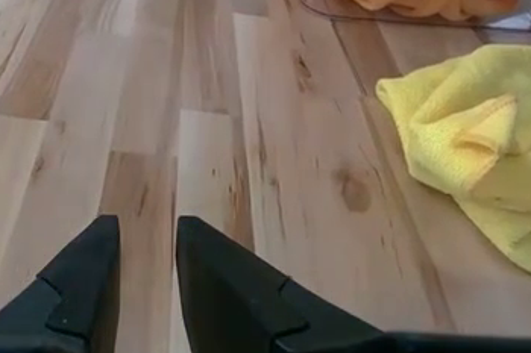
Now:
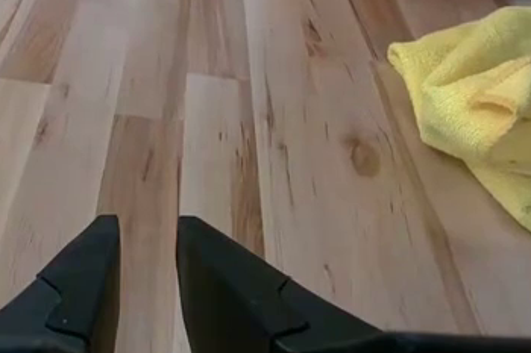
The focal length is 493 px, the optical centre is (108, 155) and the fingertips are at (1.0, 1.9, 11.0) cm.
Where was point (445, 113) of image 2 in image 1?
[431, 151]
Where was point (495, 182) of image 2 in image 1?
[483, 217]
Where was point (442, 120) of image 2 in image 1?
[428, 157]
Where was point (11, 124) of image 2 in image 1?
[8, 161]
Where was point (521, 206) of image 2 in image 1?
[508, 242]
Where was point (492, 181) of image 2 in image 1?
[480, 216]
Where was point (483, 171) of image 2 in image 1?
[471, 207]
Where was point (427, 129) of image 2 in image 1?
[415, 165]
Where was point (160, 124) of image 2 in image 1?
[154, 160]
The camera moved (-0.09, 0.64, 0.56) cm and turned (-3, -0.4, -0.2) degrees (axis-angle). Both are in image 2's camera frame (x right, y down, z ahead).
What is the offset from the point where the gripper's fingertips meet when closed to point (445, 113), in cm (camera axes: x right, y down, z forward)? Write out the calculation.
Match in image 1: (431, 151)
Lens distortion: small
Corrected for the turn = (431, 151) rotated by (3, 0.4, 0.2) degrees = (437, 126)
Parallax in y = 126 - 113 = 13 px
Pixels from centre = 126 - 155 = -29 px
Depth = (focal length * move down - pixels from centre * move ahead) / parallax = (493 * 0.64 - (-29) * 0.56) / 13 = (315.52 - (-16.24)) / 13 = 331.76 / 13 = 25.5 cm
Right of the camera: about 17.7 cm
Down from the camera: about -2.2 cm
Offset = (right, down, depth) - fingertips = (17.7, -2.2, 25.5) - (1.0, 1.9, 11.0) = (16.7, -4.1, 14.5) cm
Would closing now pinch that exact spot? no
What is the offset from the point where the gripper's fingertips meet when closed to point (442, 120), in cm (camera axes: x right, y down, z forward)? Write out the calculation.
Match in image 1: (428, 157)
Lens distortion: small, but the point shifts too little to triangulate reliably
Depth by eye: about 25.4 cm
Right of the camera: about 17.4 cm
Down from the camera: about -1.9 cm
Offset = (right, down, depth) - fingertips = (17.4, -1.9, 25.4) - (1.0, 1.9, 11.0) = (16.4, -3.8, 14.4) cm
Would closing now pinch that exact spot? no
